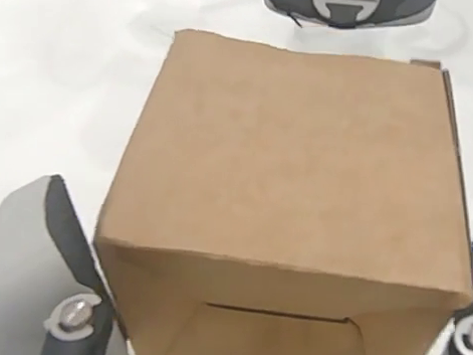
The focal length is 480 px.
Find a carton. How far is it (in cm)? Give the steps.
Location: (289, 177)
Edge pixels: (106, 196), (470, 247)
Span in pixels = √((470 − 106)² + (247 − 196)²) = 368 px
True span ≈ 7.6 cm
Depth = focal length × true span / span in pixels = 480 × 7.6 / 368 = 9.9 cm
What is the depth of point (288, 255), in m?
0.095
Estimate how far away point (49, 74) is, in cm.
24.5
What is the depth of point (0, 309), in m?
0.084
